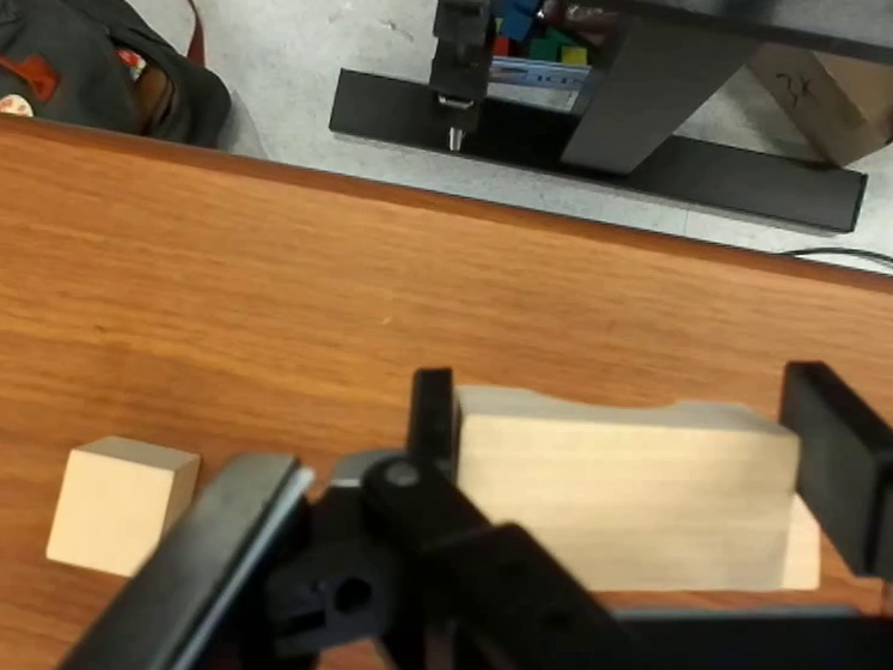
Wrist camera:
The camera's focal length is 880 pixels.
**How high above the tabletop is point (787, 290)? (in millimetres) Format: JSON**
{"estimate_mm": 0}

